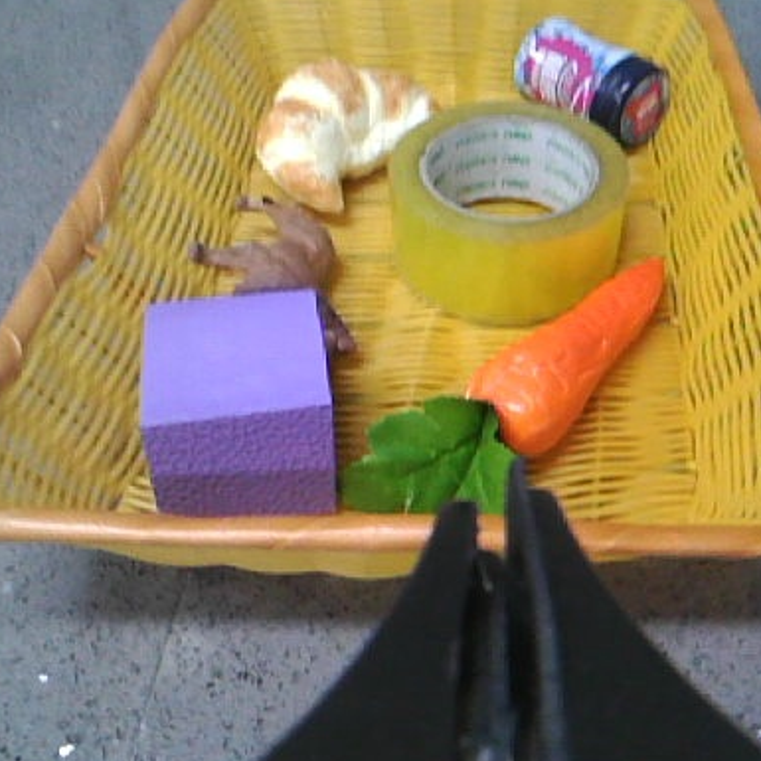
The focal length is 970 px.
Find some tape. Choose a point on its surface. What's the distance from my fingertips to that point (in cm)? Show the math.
Where the fingertips would meet: pixel (506, 572), depth ≈ 11.7 cm
Tape: pixel (495, 263), depth ≈ 41.1 cm
Forward = object depth − fingertip depth = 41.1 − 11.7 = 29.4 cm
Right of the fingertips ≈ 0.3 cm
Down from the fingertips ≈ -4.9 cm
Distance = √(forward² + right² + down²) = √(29.4² + 0.3² + (-4.9)²) = 29.8 cm
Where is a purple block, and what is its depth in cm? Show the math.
Pixel: (236, 376)
Opposite edges: (142, 413), (331, 400)
Apparent span = √((331 − 142)² + (413 − 400)²) = 189 px
Actual span ≈ 5.9 cm
Depth = focal length × actual span ÷ apparent span = 970 × 5.9 ÷ 189 = 30.3 cm
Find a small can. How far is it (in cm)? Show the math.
Pixel: (570, 70)
Opposite edges: (523, 45), (663, 115)
Apparent span = √((663 − 523)² + (115 − 45)²) = 157 px
Actual span ≈ 8.6 cm
Depth = focal length × actual span ÷ apparent span = 970 × 8.6 ÷ 157 = 53.1 cm
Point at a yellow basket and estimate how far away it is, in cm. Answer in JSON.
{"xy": [718, 445], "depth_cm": 36.6}
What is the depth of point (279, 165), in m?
0.474
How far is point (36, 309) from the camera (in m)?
0.358
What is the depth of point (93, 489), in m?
0.346
